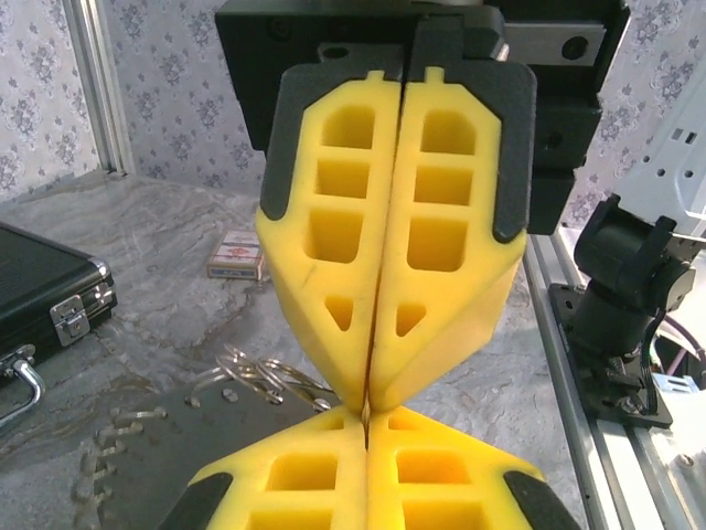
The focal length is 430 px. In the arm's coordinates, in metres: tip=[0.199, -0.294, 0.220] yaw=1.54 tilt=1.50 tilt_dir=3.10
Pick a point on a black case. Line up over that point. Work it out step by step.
Black case: pixel (57, 292)
Spot straight below the gripper: (364, 428)
Gap right in the picture ≈ -0.240 m
Gap up in the picture ≈ 0.229 m
Picture right, in the arm's axes = (cos(yaw), sin(yaw)) = (cos(1.54), sin(1.54)) = (0.031, 1.000)
Picture up, in the arm's axes = (-sin(yaw), cos(yaw)) = (-1.000, 0.031)
Move = gap right × picture right + gap up × picture up = -0.240 × (0.031, 1.000) + 0.229 × (-1.000, 0.031) = (-0.236, -0.233) m
Goal = tip + move = (0.199, -0.294) + (-0.236, -0.233) = (-0.037, -0.527) m
Length of the move = √((-0.236)² + (-0.233)²) = 0.332 m
Lined up to begin with (within 0.02 m)? 0.332 ≥ 0.02, so no
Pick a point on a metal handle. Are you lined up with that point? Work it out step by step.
Metal handle: pixel (23, 369)
Spot straight below the gripper: (364, 428)
Gap right in the picture ≈ -0.245 m
Gap up in the picture ≈ 0.177 m
Picture right, in the arm's axes = (cos(yaw), sin(yaw)) = (cos(1.54), sin(1.54)) = (0.031, 1.000)
Picture up, in the arm's axes = (-sin(yaw), cos(yaw)) = (-1.000, 0.031)
Move = gap right × picture right + gap up × picture up = -0.245 × (0.031, 1.000) + 0.177 × (-1.000, 0.031) = (-0.185, -0.240) m
Goal = tip + move = (0.199, -0.294) + (-0.185, -0.240) = (0.014, -0.534) m
Length of the move = √((-0.185)² + (-0.240)²) = 0.303 m
Lined up (within 0.02 m)? 0.303 ≥ 0.02, so no
